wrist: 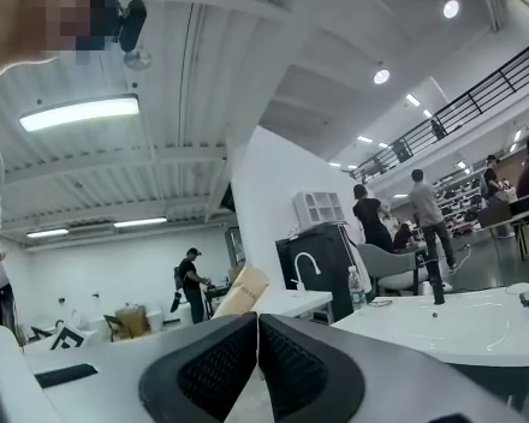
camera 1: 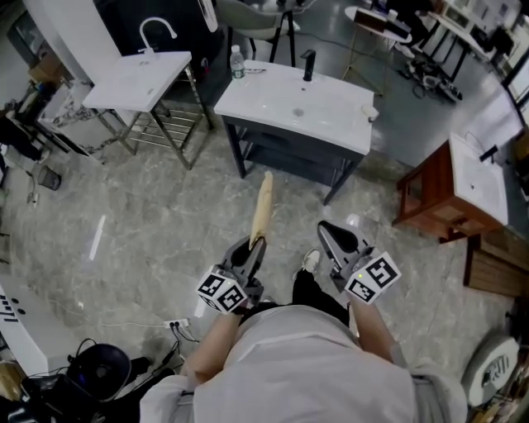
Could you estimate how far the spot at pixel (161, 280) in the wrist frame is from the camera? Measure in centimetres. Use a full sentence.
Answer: The camera's distance to the spot at pixel (161, 280) in the wrist frame comes out to 403 cm.
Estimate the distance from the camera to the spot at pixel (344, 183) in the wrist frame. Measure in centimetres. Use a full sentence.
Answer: Relative to the camera, the spot at pixel (344, 183) in the wrist frame sits at a depth of 399 cm.
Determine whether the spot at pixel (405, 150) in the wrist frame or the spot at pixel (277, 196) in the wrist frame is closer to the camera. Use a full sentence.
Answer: When the spot at pixel (405, 150) in the wrist frame and the spot at pixel (277, 196) in the wrist frame are compared by distance to the camera, the closer is the spot at pixel (277, 196) in the wrist frame.
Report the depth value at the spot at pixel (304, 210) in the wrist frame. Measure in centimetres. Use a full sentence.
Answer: Measured from the camera, the spot at pixel (304, 210) in the wrist frame is 311 cm away.
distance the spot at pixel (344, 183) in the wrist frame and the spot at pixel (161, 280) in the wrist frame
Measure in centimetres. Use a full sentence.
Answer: Taking depth into account, the spot at pixel (344, 183) in the wrist frame and the spot at pixel (161, 280) in the wrist frame are 503 cm apart.
